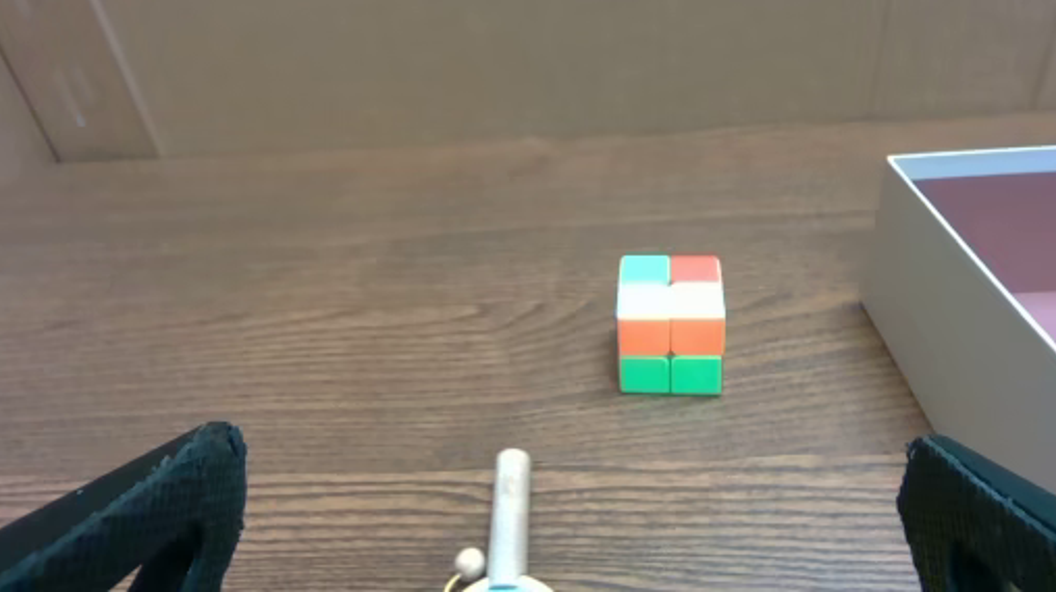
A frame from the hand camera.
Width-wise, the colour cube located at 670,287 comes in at 4.8 centimeters.
